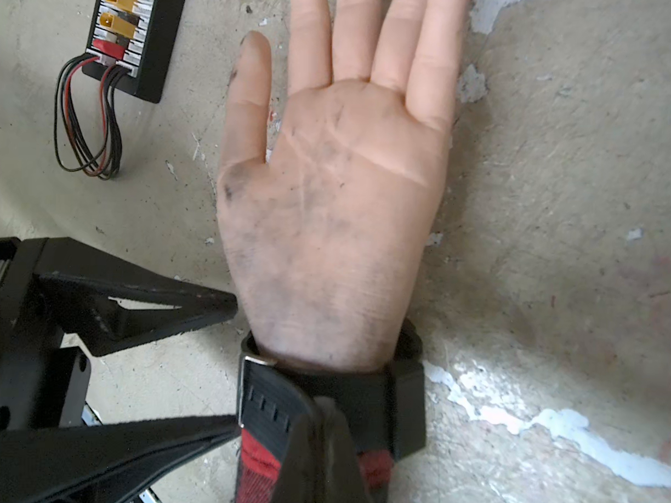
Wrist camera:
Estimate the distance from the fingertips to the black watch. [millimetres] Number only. 28
